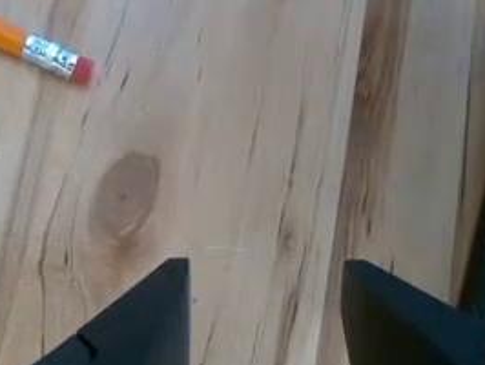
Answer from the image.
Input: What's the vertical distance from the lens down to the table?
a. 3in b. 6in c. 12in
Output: b
